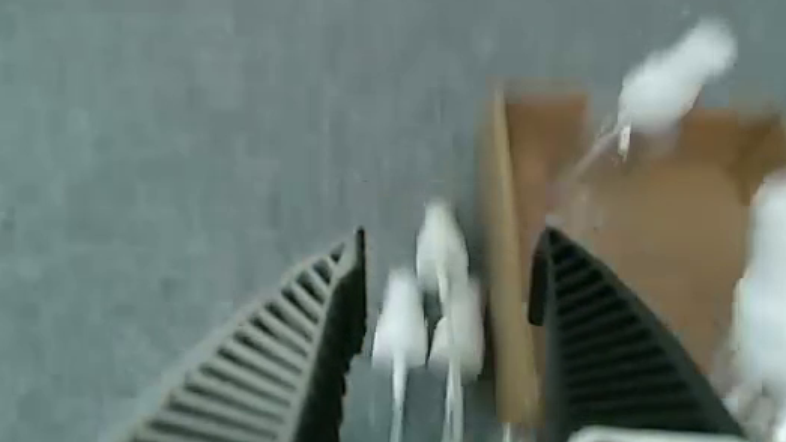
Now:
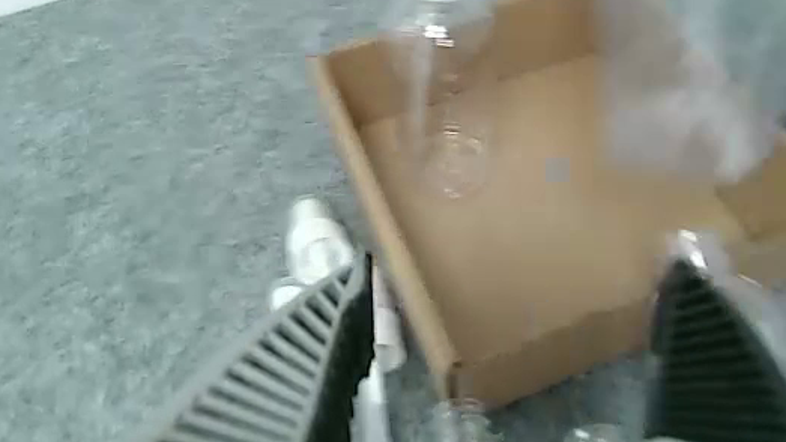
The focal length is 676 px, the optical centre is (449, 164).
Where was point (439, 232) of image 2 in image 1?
hidden
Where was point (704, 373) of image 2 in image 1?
on the gripper
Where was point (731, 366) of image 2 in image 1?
on the gripper
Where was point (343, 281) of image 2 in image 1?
on the gripper
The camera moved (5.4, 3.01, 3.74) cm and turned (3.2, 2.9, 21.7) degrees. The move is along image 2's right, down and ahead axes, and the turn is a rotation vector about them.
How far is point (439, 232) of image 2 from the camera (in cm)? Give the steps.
Match in image 1: hidden, so can't triangulate
Depth ~ 28.1 cm
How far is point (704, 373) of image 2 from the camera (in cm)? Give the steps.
Match in image 1: it moves with the camera, so can't triangulate
Depth ~ 9.2 cm
